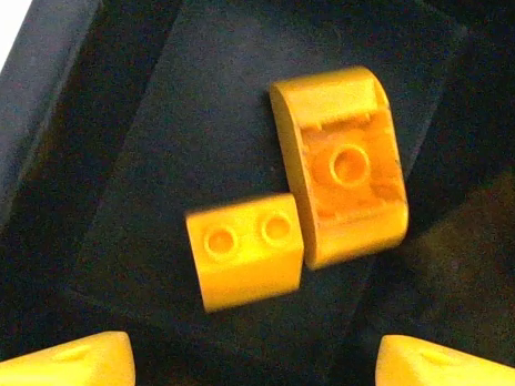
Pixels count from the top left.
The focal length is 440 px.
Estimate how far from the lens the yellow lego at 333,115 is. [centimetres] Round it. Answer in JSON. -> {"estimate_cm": 13}
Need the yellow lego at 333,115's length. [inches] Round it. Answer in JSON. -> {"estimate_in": 2}
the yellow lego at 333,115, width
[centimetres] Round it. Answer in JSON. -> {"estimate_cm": 4}
